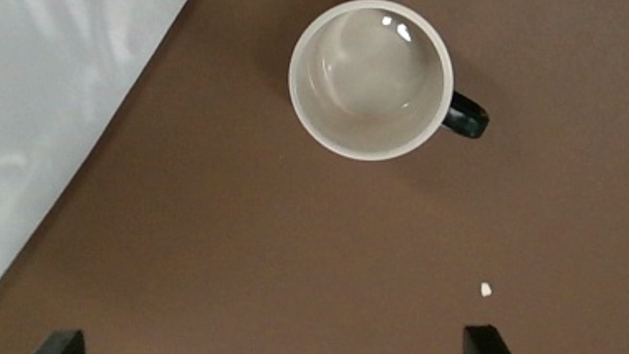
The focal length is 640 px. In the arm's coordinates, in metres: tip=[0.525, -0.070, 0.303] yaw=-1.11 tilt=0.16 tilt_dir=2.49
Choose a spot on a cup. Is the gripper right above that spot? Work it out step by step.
Cup: pixel (371, 75)
Going straight down, the gripper lands at: (359, 108)
Error right in the picture ~ 0.008 m
Error up in the picture ~ 0.024 m
Picture right, in the arm's axes = (cos(yaw), sin(yaw)) = (cos(-1.11), sin(-1.11)) = (0.445, -0.896)
Picture up, in the arm's axes = (-sin(yaw), cos(yaw)) = (0.896, 0.445)
Move = error right * picture right + error up * picture up = 0.008 * (0.445, -0.896) + 0.024 * (0.896, 0.445) = (0.025, 0.004) m
Target = tip + move = (0.525, -0.070) + (0.025, 0.004) = (0.550, -0.066) m
Length of the move = sqrt(0.025**2 + 0.004**2) = 0.025 m
Lined up (within 0.02 m)? 0.025 >= 0.02, so no
